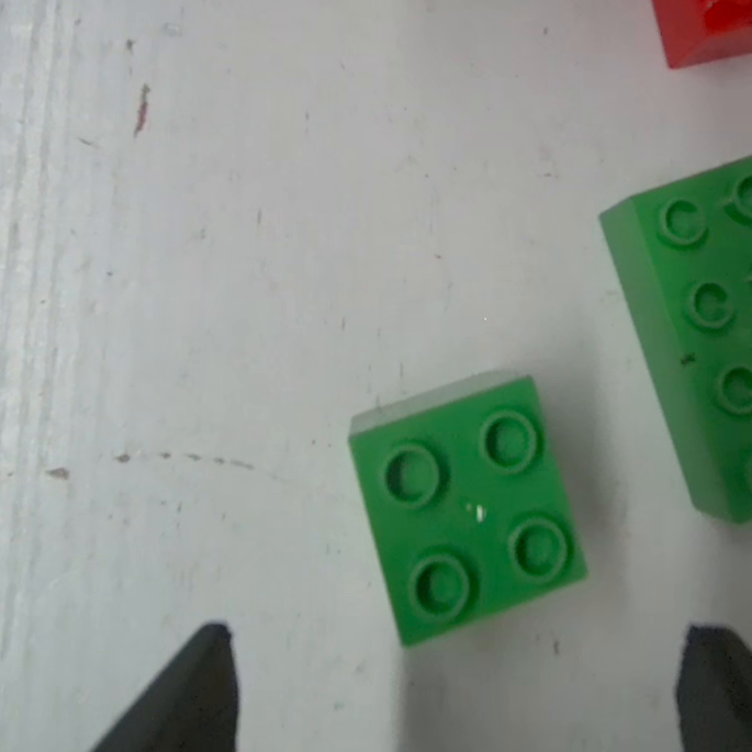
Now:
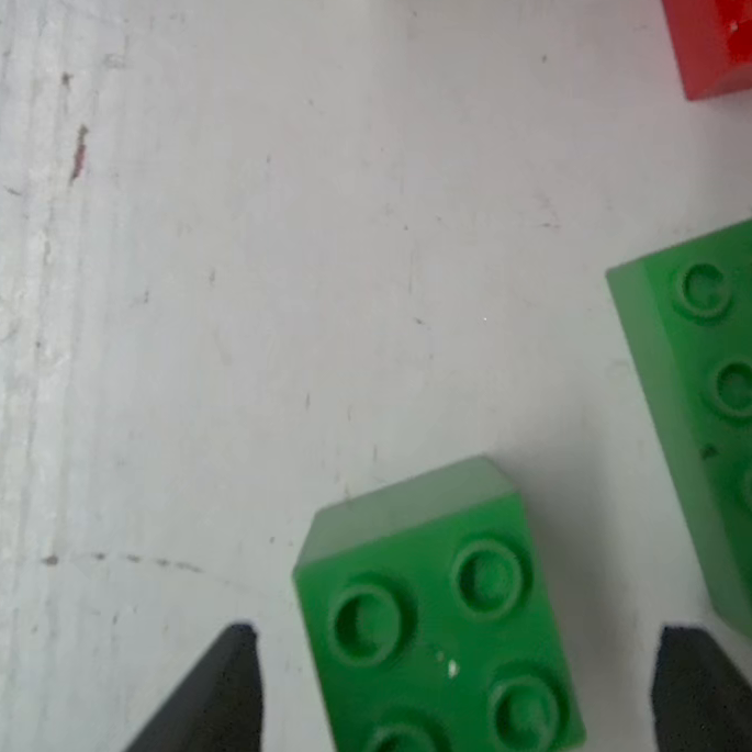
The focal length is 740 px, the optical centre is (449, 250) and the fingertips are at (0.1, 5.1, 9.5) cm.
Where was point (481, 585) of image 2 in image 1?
[503, 446]
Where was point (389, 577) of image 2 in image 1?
[427, 440]
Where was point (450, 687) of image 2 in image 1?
[478, 528]
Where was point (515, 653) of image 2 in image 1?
[530, 504]
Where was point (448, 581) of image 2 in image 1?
[477, 442]
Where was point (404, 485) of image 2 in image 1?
[428, 392]
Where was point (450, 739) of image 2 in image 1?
[478, 568]
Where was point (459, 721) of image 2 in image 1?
[485, 555]
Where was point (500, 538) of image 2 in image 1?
[517, 409]
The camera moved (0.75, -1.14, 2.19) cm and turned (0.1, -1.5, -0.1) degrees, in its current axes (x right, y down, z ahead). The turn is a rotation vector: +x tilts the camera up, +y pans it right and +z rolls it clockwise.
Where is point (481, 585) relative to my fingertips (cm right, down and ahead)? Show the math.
In image 1: (503, 446)
Lens distortion: small
Without the rotation = (503, 446) rotated by (-0.1, 1.5, 0.1) degrees = (522, 448)
Disparity in y = 448 - 585 = -137 px
Pixels from centre = 448 - 250 = 198 px
Depth = (focal length · move down - pixels from centre · move ahead) / disparity = (740 · (-1.14) - 198 · 2.19) / (-137) = (-843.6 - 433.62) / (-137) = -1277.22 / (-137) = 9.3 cm
Right of the camera ≈ 0.4 cm
Down from the camera ≈ 3.9 cm
From the fingertips = (right, down, depth) - fingertips = (0.4, 3.9, 9.3) - (0.1, 5.1, 9.5) = (0.3, -1.2, -0.2) cm
Between the fingers? maybe
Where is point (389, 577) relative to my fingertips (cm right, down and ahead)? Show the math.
In image 1: (427, 440)
Lens distortion: small
Without the rotation = (427, 440) rotated by (-0.1, 1.5, 0.1) degrees = (446, 441)
Disparity in y = 441 - 577 = -136 px
Pixels from centre = 441 - 250 = 191 px
Depth = (focal length · move down - pixels from centre · move ahead) / disparity = (740 · (-1.14) - 191 · 2.19) / (-136) = (-843.6 - 418.29) / (-136) = -1261.89 / (-136) = 9.3 cm
Right of the camera ≈ -0.8 cm
Down from the camera ≈ 3.8 cm
From the fingertips = (right, down, depth) - fingertips = (-0.8, 3.8, 9.3) - (0.1, 5.1, 9.5) = (-0.9, -1.3, -0.2) cm
Between the fingers? maybe
